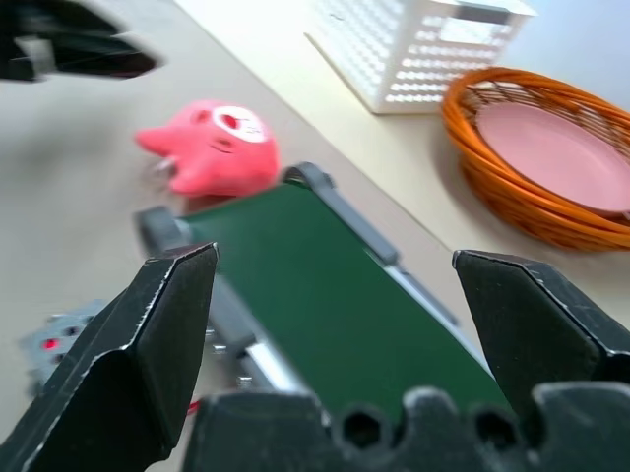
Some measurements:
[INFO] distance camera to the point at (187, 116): 28.7 centimeters
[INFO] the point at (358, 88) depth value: 44.9 centimeters
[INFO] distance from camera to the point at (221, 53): 46.7 centimeters
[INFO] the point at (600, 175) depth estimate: 39.5 centimeters
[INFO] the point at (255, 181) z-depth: 29.0 centimeters
